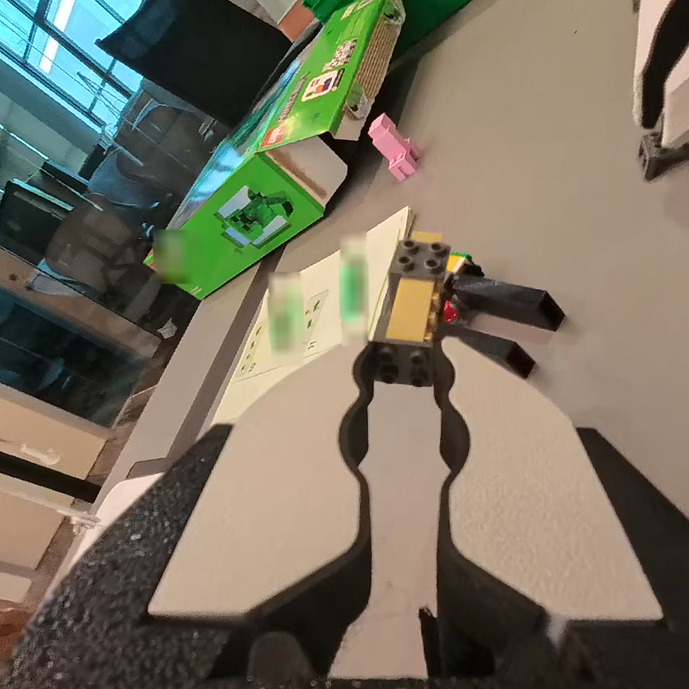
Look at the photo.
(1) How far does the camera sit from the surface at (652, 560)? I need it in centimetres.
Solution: 6.3
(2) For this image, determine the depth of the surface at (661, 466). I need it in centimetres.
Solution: 12.4
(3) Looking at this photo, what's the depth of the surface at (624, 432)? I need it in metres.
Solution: 0.137
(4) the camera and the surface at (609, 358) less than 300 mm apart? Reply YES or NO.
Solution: YES.
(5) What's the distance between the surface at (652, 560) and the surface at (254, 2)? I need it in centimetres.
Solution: 481.5
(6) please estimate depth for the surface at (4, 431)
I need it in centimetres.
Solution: 332.8
